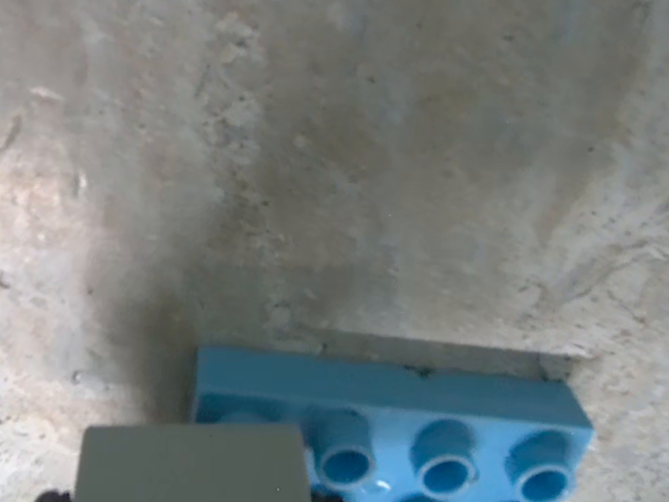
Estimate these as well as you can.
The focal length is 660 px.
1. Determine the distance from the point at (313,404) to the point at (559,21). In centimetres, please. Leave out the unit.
6.2
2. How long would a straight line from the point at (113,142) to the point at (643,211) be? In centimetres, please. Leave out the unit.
7.9
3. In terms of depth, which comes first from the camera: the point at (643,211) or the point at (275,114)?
point at (275,114)
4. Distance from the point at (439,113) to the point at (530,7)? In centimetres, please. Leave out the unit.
1.7
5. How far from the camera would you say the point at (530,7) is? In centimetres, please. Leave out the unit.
8.9
